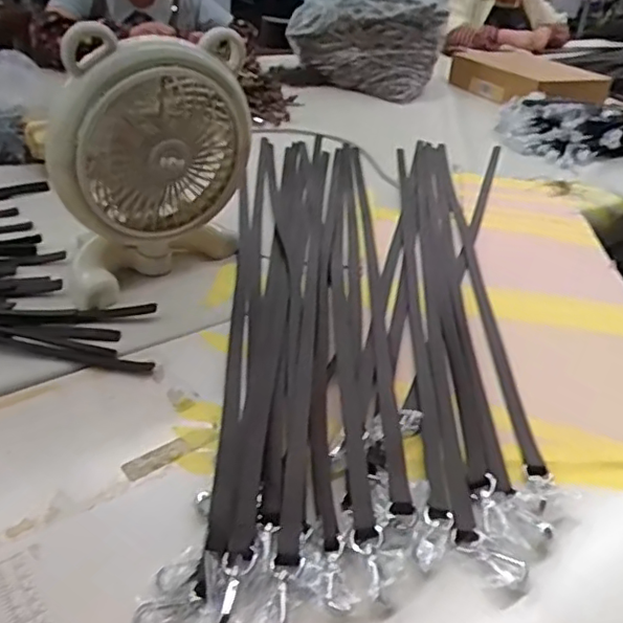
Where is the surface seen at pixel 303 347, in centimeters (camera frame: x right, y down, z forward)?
(-0.9, 3.6, 64.7)

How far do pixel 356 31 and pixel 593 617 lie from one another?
1.53 m

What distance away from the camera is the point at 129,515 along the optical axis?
0.46 metres

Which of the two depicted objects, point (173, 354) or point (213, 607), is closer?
point (213, 607)

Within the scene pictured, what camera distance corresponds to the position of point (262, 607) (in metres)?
0.40

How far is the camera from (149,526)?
44.9 cm

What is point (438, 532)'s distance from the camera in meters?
0.46

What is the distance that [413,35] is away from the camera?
164.1 centimetres

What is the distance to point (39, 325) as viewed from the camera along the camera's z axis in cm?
65.4

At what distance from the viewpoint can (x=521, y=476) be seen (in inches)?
20.45

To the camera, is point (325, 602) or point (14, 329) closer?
point (325, 602)

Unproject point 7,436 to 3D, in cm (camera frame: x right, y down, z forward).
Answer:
(-25.2, 10.3, 52.5)

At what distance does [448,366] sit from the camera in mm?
632

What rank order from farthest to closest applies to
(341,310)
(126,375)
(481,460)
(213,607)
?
(341,310) → (126,375) → (481,460) → (213,607)

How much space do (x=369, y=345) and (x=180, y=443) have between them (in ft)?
0.74

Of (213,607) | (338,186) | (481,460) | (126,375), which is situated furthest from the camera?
(338,186)

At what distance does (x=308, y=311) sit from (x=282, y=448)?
0.742 ft

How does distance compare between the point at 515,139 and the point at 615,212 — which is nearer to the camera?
the point at 615,212

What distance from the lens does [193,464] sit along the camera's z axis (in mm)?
514

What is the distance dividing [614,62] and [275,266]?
2131 millimetres

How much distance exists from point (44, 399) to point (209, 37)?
0.41m

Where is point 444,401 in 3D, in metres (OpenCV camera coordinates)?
(0.123, 0.083, 0.586)

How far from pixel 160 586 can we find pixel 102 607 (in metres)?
0.04
